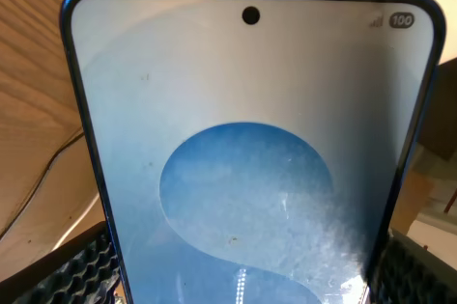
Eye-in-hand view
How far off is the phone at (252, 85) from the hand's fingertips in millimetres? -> Approx. 51 mm.
